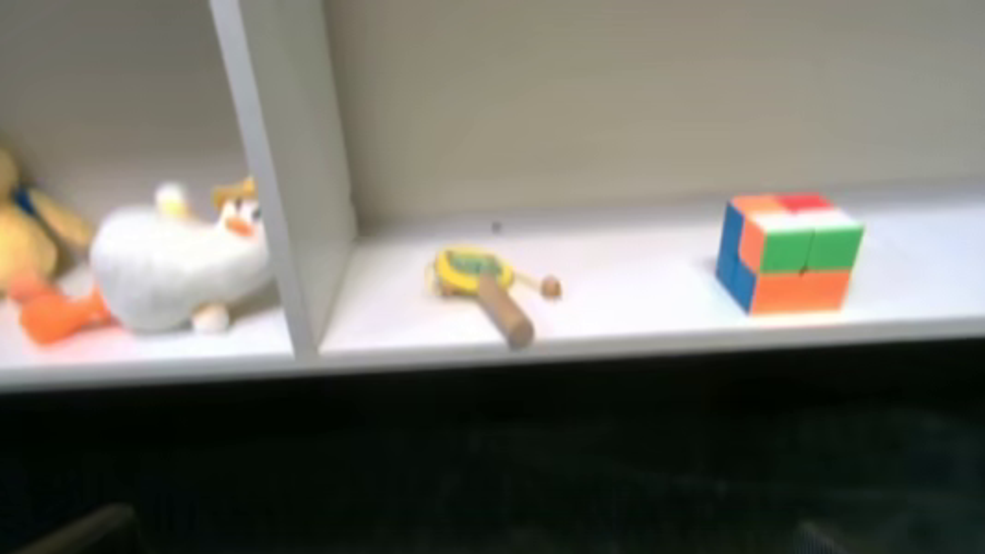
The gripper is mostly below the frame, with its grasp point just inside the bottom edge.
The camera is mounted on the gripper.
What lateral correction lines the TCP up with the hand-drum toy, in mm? Right by 18 mm.
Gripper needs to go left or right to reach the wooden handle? Right.
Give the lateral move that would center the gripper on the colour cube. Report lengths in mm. Right by 183 mm.
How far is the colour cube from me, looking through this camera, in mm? ~315 mm.
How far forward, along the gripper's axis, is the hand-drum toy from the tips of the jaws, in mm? ~285 mm.
